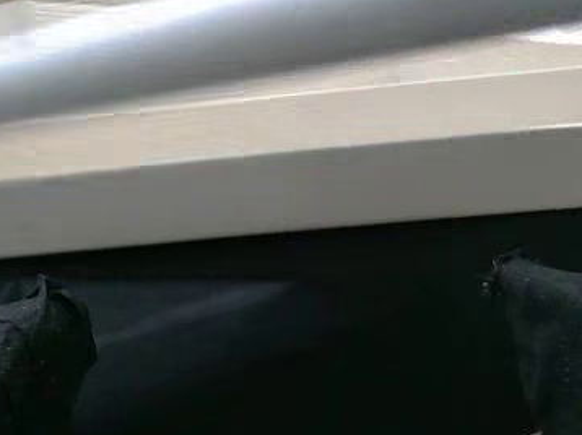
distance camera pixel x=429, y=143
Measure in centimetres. 24 centimetres from the camera.
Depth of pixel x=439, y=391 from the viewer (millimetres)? It's 262 millimetres away.
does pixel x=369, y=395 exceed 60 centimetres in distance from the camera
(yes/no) No.
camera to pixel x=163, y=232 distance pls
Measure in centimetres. The camera is 25 centimetres from pixel x=163, y=232.
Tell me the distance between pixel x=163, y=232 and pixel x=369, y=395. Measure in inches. Around 4 inches.
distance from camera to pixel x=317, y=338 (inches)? Depth: 9 inches.
